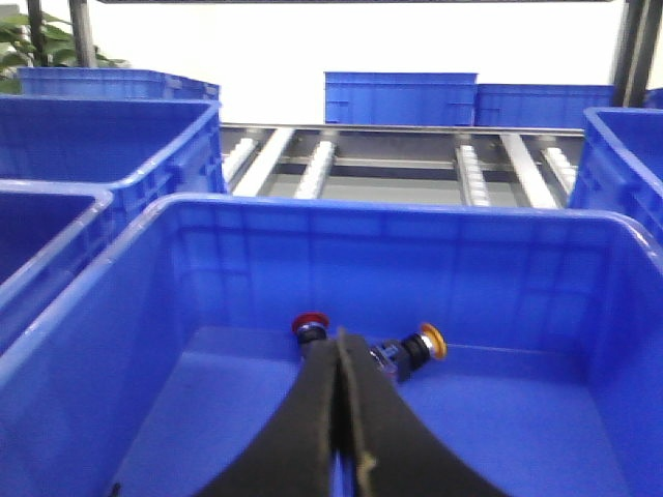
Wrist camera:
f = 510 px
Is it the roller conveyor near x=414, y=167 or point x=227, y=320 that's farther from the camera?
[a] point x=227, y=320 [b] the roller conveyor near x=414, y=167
[b] the roller conveyor near x=414, y=167
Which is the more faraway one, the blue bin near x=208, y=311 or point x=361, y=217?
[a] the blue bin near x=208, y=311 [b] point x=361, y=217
[a] the blue bin near x=208, y=311
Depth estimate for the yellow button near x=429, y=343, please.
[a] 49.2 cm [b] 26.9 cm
[a] 49.2 cm
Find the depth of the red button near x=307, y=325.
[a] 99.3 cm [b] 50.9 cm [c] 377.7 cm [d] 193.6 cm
[b] 50.9 cm
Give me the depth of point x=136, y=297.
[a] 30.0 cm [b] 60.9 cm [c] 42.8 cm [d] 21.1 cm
[c] 42.8 cm
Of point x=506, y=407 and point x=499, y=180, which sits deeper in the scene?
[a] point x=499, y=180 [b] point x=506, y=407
[a] point x=499, y=180
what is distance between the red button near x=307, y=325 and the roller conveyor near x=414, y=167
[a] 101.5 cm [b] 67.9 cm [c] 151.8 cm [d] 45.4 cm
[b] 67.9 cm
